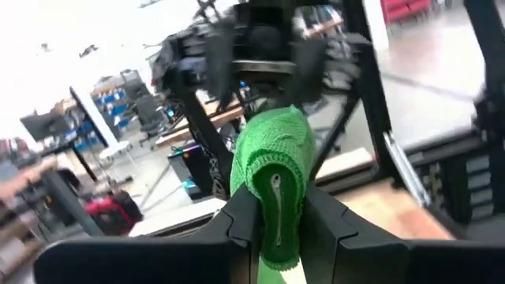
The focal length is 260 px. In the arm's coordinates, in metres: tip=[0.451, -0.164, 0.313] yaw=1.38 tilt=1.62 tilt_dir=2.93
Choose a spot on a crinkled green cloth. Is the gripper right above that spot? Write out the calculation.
Crinkled green cloth: at (271, 177)
Going straight down, the gripper lands at: (277, 188)
Error right in the image ≈ 0.001 m
Error up in the image ≈ -0.022 m (measured parallel to the ground, though from here the point appears above the landing spot)
Image right, in the arm's axes = (cos(yaw), sin(yaw)) = (cos(1.38), sin(1.38)) = (0.190, 0.982)
Image up, in the arm's axes = (-sin(yaw), cos(yaw)) = (-0.982, 0.190)
Move = error right × image right + error up × image up = 0.001 × (0.190, 0.982) + (-0.022) × (-0.982, 0.190) = (0.022, -0.003) m
Target = tip + move = (0.451, -0.164) + (0.022, -0.003) = (0.473, -0.167) m
Length of the move = √(0.022² + (-0.003)²) = 0.022 m
Lined up (within 0.02 m)? 0.022 ≥ 0.02, so no
